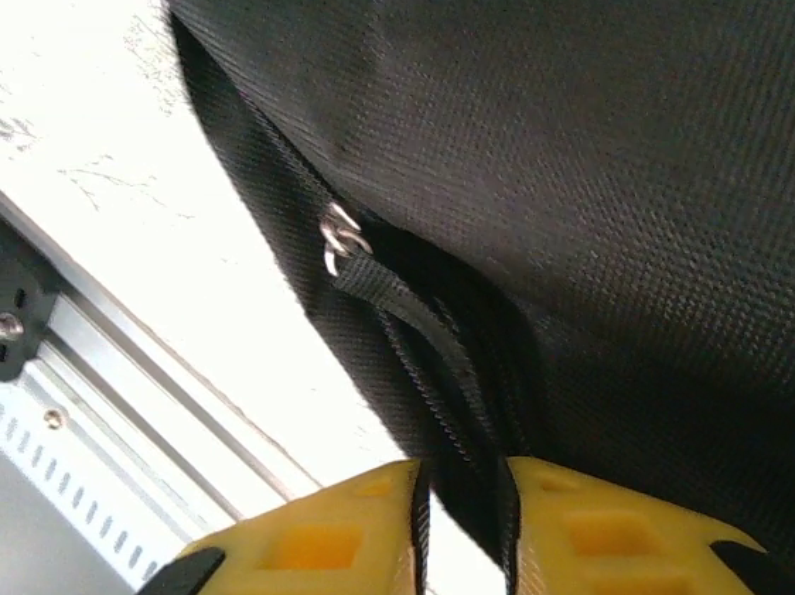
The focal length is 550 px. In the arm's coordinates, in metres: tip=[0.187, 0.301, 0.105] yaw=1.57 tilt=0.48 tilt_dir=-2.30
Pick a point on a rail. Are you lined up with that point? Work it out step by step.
Rail: at (85, 403)
Where the gripper would land: (563, 349)
Error right in the picture ≈ -0.234 m
Error up in the picture ≈ -0.047 m
Picture right, in the arm's axes = (cos(yaw), sin(yaw)) = (cos(1.57), sin(1.57)) = (0.001, 1.000)
Picture up, in the arm's axes = (-sin(yaw), cos(yaw)) = (-1.000, 0.001)
Move = error right × picture right + error up × picture up = -0.234 × (0.001, 1.000) + (-0.047) × (-1.000, 0.001) = (0.047, -0.234) m
New position = tip + move = (0.187, 0.301) + (0.047, -0.234) = (0.234, 0.067) m
Distance to move = √(0.047² + (-0.234)²) = 0.239 m
Lined up (within 0.02 m)? 0.239 ≥ 0.02, so no
